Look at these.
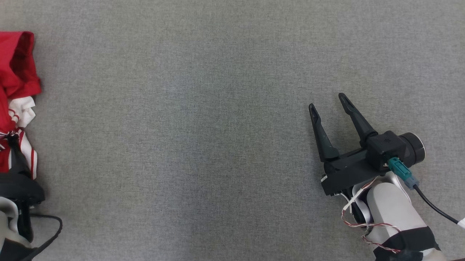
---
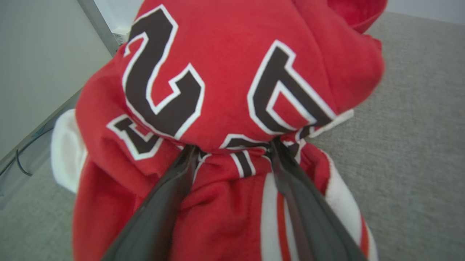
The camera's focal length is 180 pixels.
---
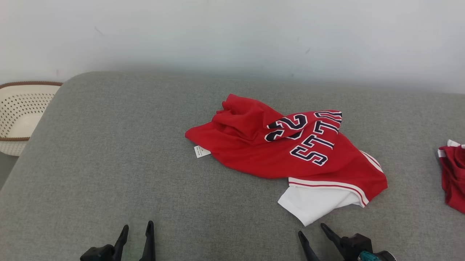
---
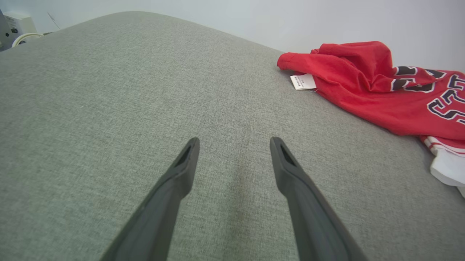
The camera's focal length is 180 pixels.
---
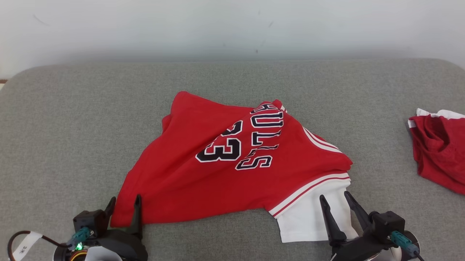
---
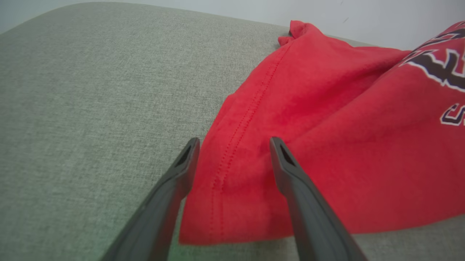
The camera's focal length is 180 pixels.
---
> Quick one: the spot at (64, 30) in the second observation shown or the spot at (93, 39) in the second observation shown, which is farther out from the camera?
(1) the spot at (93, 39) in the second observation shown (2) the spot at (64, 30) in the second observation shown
1
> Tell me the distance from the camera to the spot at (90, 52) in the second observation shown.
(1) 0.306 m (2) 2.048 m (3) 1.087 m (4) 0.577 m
4
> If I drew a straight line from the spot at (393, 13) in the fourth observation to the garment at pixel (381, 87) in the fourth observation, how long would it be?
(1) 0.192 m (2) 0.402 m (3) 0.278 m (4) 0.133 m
2
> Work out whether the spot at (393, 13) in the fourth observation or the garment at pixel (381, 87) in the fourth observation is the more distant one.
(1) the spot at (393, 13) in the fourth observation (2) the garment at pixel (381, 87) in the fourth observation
1
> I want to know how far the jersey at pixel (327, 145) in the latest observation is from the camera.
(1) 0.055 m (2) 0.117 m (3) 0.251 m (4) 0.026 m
2
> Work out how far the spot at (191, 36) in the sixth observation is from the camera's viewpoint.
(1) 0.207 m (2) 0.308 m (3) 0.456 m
1
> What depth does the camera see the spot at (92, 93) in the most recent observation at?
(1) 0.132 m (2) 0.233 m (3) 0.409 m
1
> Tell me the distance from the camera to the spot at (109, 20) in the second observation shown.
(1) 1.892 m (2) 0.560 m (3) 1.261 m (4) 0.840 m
2
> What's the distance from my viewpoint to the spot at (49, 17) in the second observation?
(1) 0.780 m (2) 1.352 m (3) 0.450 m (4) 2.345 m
3
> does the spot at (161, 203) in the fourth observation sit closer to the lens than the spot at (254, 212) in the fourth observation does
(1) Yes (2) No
1
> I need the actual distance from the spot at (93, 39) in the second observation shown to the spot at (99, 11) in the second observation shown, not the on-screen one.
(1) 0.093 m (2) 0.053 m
1
